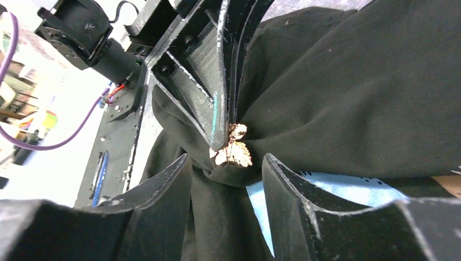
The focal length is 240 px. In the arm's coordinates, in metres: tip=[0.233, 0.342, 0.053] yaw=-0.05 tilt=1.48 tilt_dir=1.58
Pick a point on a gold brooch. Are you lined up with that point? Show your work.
Gold brooch: at (234, 153)
Where the gripper would land if lowered vertically: (245, 170)
Gap right in the image ≈ -0.004 m
Gap up in the image ≈ 0.011 m
Image right, in the arm's axes = (cos(yaw), sin(yaw)) = (cos(-0.05), sin(-0.05)) = (0.999, -0.050)
Image up, in the arm's axes = (-sin(yaw), cos(yaw)) = (0.050, 0.999)
Move = gap right × image right + gap up × image up = -0.004 × (0.999, -0.050) + 0.011 × (0.050, 0.999) = (-0.003, 0.011) m
Goal = tip + move = (0.233, 0.342) + (-0.003, 0.011) = (0.230, 0.353) m
Distance to move = √((-0.003)² + 0.011²) = 0.011 m
Lined up (within 0.02 m)? 0.011 < 0.02, so yes
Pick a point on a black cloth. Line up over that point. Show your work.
Black cloth: at (349, 94)
Where the gripper would land if lowered vertically: (245, 170)
Gap right in the image ≈ 0.079 m
Gap up in the image ≈ 0.049 m
Image right, in the arm's axes = (cos(yaw), sin(yaw)) = (cos(-0.05), sin(-0.05)) = (0.999, -0.050)
Image up, in the arm's axes = (-sin(yaw), cos(yaw)) = (0.050, 0.999)
Move = gap right × image right + gap up × image up = 0.079 × (0.999, -0.050) + 0.049 × (0.050, 0.999) = (0.081, 0.045) m
Goal = tip + move = (0.233, 0.342) + (0.081, 0.045) = (0.314, 0.387) m
Distance to move = √(0.081² + 0.045²) = 0.093 m
Lined up before the move (within 0.02 m)? 0.093 ≥ 0.02, so no
